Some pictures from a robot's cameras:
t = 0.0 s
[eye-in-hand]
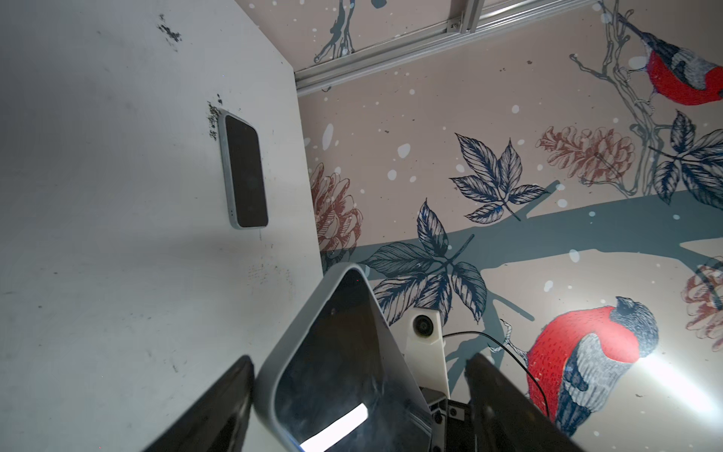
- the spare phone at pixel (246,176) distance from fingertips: 34 cm
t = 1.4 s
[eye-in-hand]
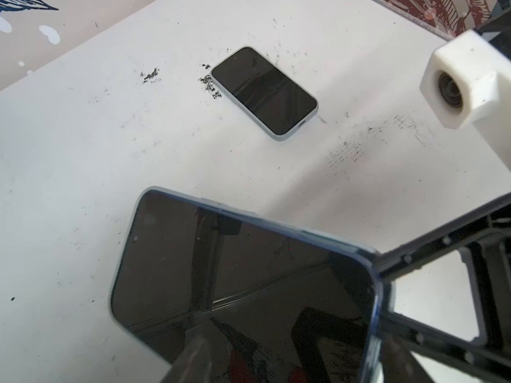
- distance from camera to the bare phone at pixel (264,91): 39 cm
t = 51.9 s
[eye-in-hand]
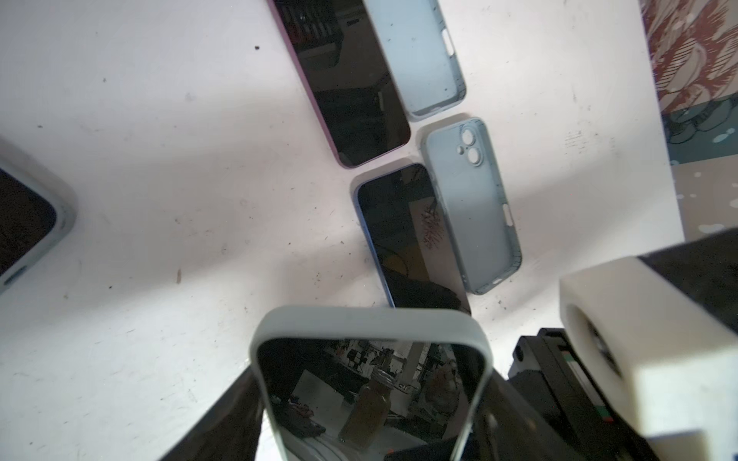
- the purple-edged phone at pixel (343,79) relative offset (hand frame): 2 cm left / 9 cm up / 16 cm forward
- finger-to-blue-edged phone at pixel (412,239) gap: 13 cm
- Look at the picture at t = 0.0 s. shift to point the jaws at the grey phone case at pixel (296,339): 2 cm left / 2 cm up
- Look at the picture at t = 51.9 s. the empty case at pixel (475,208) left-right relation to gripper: right
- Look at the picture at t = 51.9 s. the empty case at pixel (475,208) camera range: 25 cm
